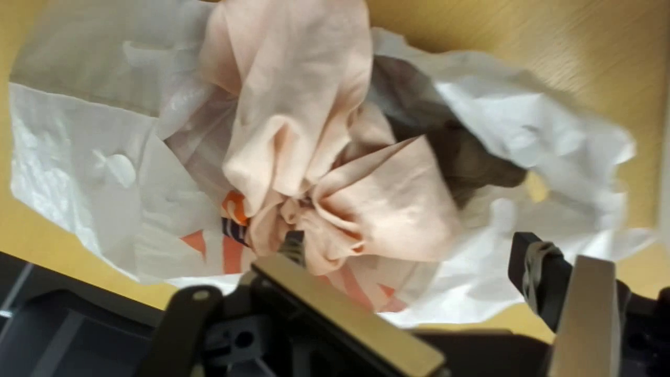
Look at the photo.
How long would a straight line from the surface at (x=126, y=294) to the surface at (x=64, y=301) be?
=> Approximately 0.287 m.
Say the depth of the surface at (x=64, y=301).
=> Its depth is about 0.764 m.
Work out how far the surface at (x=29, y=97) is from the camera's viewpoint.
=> Around 0.191 m.
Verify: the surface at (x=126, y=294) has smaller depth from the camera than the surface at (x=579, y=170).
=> no
